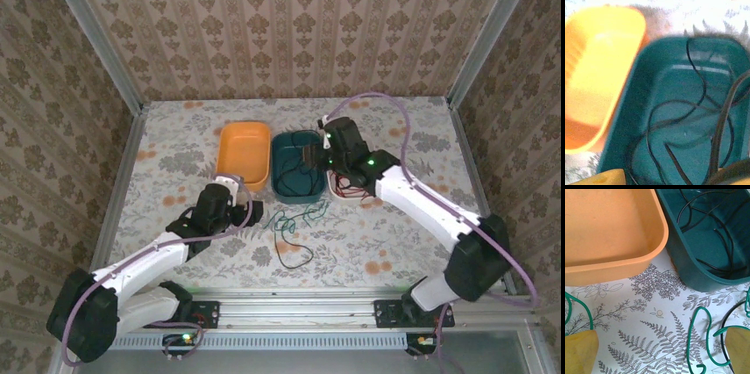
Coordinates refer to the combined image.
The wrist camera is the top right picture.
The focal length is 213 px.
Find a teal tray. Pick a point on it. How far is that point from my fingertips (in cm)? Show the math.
Where the fingertips would meet: pixel (669, 179), depth ≈ 9.3 cm
Teal tray: pixel (654, 80), depth ≈ 34.7 cm
Ahead = object depth - fingertip depth = 34.7 - 9.3 = 25.4 cm
Right of the fingertips ≈ -2.1 cm
Down from the fingertips ≈ -6.6 cm
Total distance = √(ahead² + right² + down²) = √(25.4² + (-2.1)² + (-6.6)²) = 26.3 cm
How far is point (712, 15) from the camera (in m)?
0.383
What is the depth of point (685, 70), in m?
0.347
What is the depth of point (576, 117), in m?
0.364
